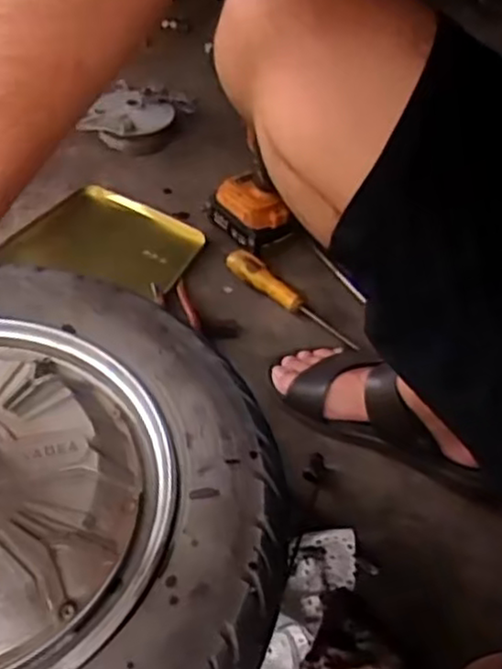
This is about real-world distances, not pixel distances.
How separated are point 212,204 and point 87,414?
1.825 feet

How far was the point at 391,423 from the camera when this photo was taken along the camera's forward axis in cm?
69.1

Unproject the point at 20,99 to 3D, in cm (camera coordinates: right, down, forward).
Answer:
(-8.1, -8.3, 24.7)

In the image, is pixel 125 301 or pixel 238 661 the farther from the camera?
pixel 125 301

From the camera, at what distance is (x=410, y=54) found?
1.451 feet

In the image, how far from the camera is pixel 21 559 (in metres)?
0.37

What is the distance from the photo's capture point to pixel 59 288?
519mm

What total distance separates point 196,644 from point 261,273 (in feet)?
1.85

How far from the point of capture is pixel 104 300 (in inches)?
20.12

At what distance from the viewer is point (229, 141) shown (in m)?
1.12

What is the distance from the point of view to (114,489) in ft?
1.35

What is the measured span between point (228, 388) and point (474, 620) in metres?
0.33

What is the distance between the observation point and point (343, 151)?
1.470 feet

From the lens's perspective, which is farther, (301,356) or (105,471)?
(301,356)

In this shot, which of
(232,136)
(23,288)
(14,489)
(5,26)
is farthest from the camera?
(232,136)

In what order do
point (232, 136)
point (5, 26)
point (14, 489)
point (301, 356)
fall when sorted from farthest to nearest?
point (232, 136), point (301, 356), point (14, 489), point (5, 26)

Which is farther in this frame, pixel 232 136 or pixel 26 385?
pixel 232 136

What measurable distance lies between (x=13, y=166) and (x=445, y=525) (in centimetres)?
55.9

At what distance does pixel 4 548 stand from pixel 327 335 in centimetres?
52.3

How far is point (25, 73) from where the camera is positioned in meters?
0.24

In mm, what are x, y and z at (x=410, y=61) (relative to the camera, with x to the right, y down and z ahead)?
(99, -169, 442)

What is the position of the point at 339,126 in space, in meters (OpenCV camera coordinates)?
(0.055, -0.129, 0.442)

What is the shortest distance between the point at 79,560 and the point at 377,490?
387mm
